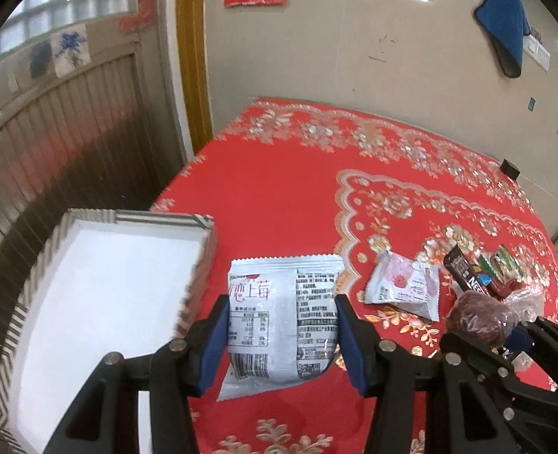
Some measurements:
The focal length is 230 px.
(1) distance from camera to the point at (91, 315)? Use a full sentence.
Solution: Relative to the camera, the point at (91, 315) sits at a depth of 165 mm.
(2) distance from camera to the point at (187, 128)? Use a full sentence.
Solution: Relative to the camera, the point at (187, 128) sits at a depth of 585 mm.
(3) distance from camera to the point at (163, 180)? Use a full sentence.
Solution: Relative to the camera, the point at (163, 180) sits at a depth of 573 mm.
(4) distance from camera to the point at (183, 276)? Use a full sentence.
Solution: Relative to the camera, the point at (183, 276) sits at a depth of 203 mm.
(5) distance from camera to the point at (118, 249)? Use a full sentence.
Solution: Relative to the camera, the point at (118, 249) sits at a depth of 219 mm.
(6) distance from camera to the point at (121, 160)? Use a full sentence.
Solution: Relative to the camera, the point at (121, 160) sits at a depth of 398 mm.
